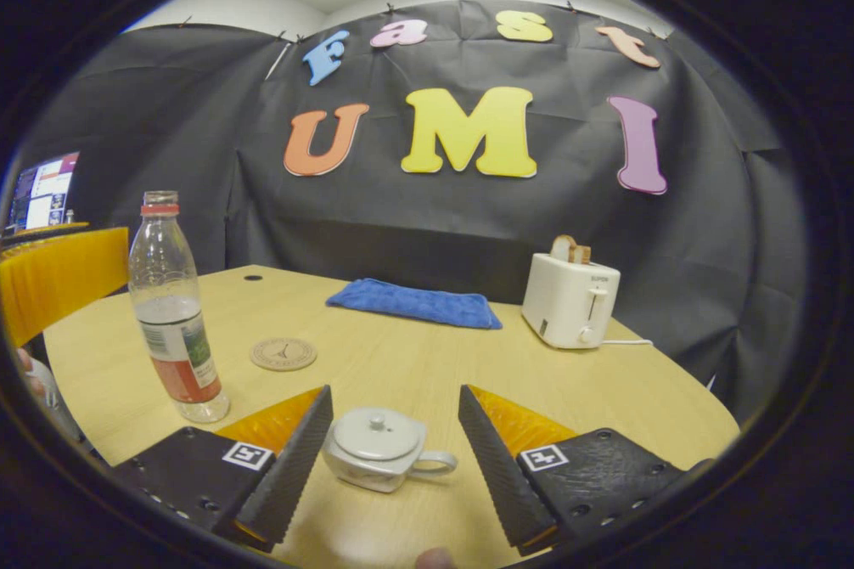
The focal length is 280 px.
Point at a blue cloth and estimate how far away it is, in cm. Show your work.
Location: (415, 302)
Edges: (340, 291), (494, 314)
Apparent size = sqrt((494 - 340)^2 + (314 - 291)^2) = 156 px
Actual size ≈ 33.8 cm
Depth = focal length * actual size / apparent size = 280 * 33.8 / 156 = 60.7 cm
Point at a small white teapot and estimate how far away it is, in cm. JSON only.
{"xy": [377, 447], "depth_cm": 13.0}
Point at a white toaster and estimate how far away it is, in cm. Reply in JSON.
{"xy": [569, 300], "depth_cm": 39.5}
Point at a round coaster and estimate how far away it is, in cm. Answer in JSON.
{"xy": [284, 354], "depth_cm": 34.2}
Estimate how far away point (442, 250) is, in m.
0.73
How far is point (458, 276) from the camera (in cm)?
73.3
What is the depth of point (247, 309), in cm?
49.7
